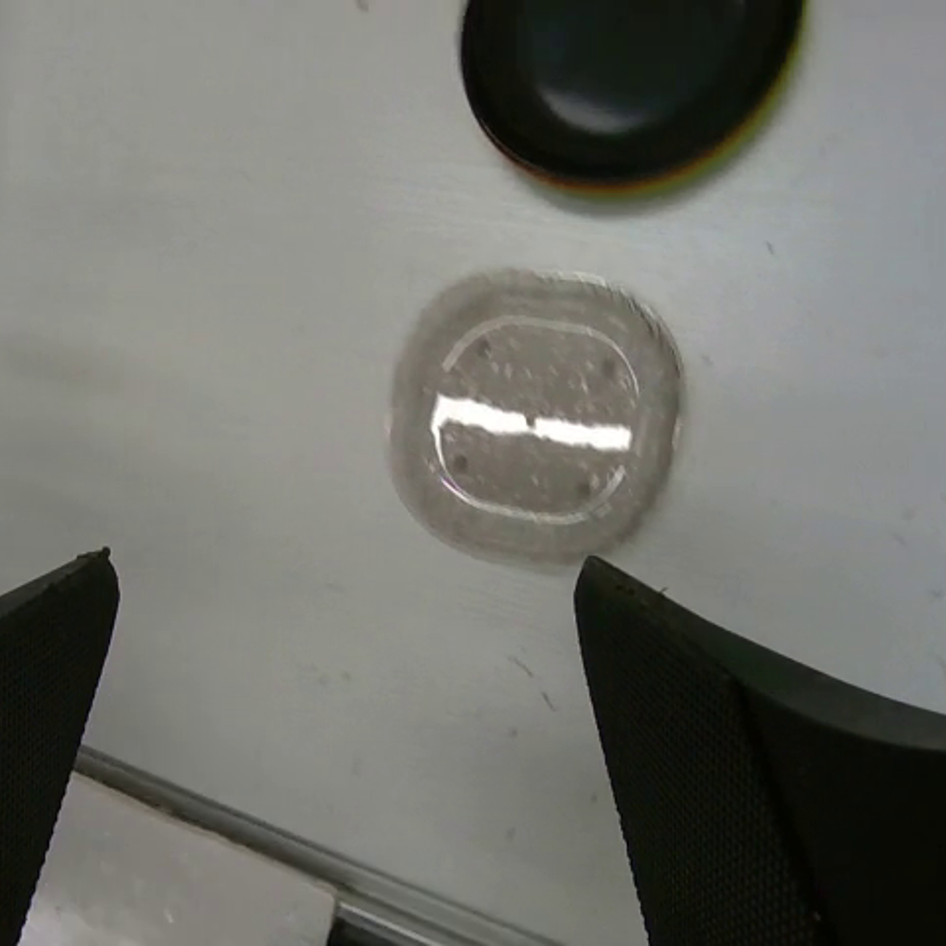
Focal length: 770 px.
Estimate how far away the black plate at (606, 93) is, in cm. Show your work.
Actual size ≈ 13.4 cm
Opposite edges: (468, 93), (767, 93)
Size in pixels = 767 − 468 = 299 px
Distance = focal length × actual size / size in pixels = 770 × 13.4 / 299 = 34.5 cm
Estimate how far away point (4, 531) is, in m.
0.542
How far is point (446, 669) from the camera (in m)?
0.425
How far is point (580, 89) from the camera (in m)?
0.367
